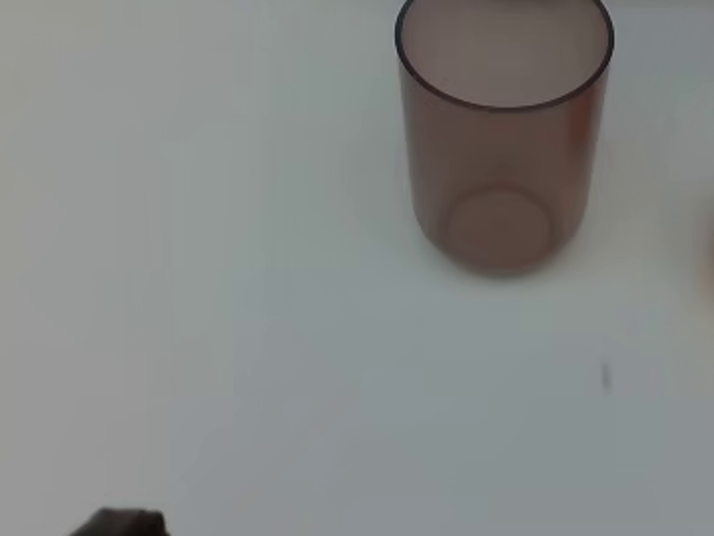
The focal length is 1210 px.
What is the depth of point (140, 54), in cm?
50.4
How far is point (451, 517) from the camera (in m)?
0.389
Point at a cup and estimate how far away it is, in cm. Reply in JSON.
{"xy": [501, 118], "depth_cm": 36.8}
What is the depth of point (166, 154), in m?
0.474
